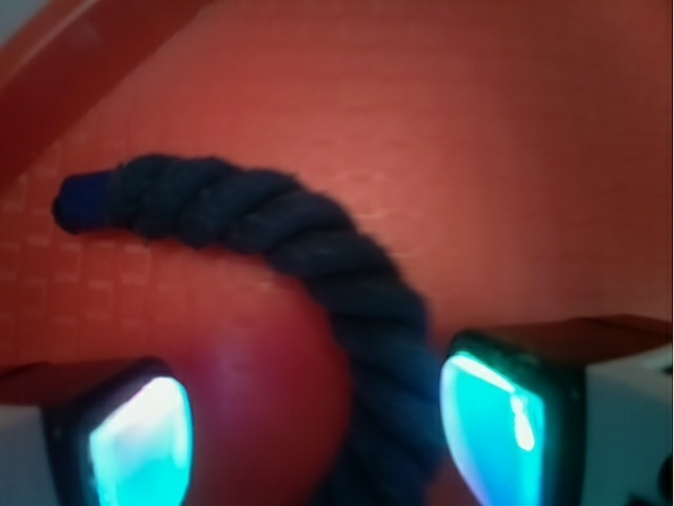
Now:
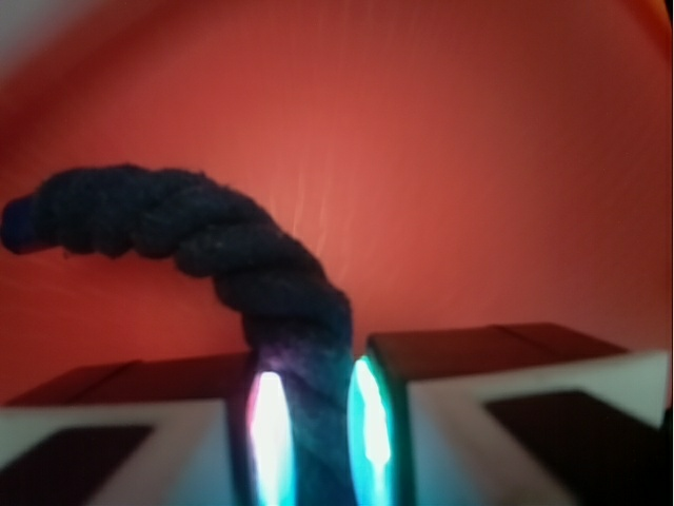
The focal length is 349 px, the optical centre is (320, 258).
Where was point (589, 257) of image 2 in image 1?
out of view
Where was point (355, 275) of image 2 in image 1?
[507, 302]
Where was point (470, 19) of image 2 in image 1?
out of view
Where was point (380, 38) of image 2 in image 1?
out of view
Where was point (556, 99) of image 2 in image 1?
out of view
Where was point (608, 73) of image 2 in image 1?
out of view
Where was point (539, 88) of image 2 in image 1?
out of view
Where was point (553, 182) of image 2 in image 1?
out of view
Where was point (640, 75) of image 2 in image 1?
out of view
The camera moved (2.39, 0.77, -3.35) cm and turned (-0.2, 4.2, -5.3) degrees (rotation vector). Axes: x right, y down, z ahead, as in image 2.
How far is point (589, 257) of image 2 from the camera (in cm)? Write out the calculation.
In image 1: out of view, so can't triangulate
Estimated depth ≈ 12.4 cm
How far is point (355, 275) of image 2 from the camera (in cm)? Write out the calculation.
In image 1: (507, 302)
Lens distortion: small
Corrected for the turn = (507, 302) rotated by (0.2, -4.2, 5.3) degrees = (471, 315)
Parallax in x = 471 − 355 = 116 px
Pixels from centre = 471 − 320 = 151 px
Depth = (focal length × move right − pixels from centre × move ahead) ÷ parallax = (349 × 2.39 − 151 × (-3.35)) ÷ 116 = (834.11 − (-505.85)) ÷ 116 = 1339.96 ÷ 116 = 11.6 cm
